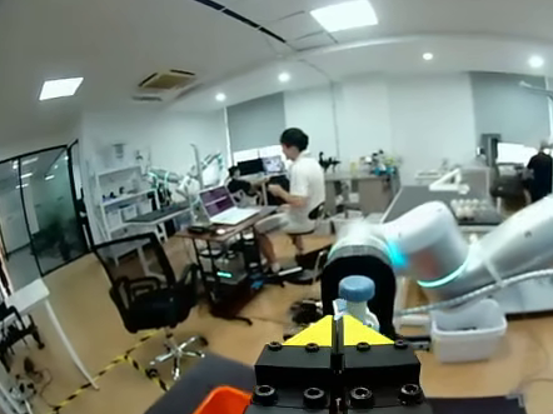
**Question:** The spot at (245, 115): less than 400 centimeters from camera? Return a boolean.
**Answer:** False

